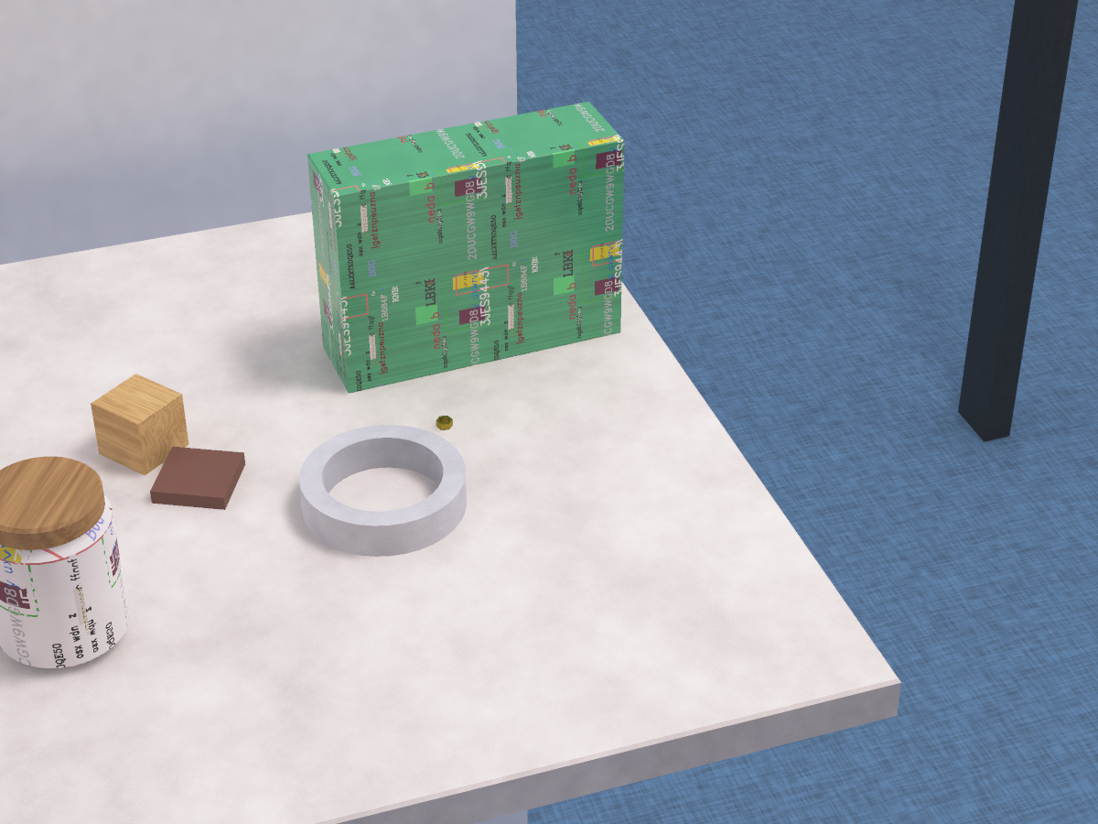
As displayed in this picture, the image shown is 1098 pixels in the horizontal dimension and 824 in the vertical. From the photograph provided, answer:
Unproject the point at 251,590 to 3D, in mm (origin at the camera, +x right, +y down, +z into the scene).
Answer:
(-178, 107, 1225)

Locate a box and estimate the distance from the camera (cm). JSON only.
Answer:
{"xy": [468, 243], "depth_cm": 136.0}

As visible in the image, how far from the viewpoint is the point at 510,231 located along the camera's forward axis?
1.37m

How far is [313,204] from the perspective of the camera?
136.4 cm

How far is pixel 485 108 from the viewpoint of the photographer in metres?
1.72

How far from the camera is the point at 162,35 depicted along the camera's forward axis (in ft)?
5.21

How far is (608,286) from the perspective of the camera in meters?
1.42

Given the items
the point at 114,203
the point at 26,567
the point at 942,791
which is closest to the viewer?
the point at 26,567

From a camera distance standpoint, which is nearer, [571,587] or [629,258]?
[571,587]

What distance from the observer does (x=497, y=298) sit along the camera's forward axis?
1.39 meters

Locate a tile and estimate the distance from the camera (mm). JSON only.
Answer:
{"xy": [198, 478], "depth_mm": 1300}

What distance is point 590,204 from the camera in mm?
1379

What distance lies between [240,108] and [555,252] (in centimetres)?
38.2

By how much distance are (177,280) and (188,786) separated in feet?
1.70

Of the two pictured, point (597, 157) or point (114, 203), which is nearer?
point (597, 157)

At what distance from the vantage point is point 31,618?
114.1 cm

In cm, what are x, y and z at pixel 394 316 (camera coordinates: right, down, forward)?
(-10.3, -6.4, 137.0)

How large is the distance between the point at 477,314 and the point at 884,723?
1215 millimetres

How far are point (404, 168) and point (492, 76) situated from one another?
393mm
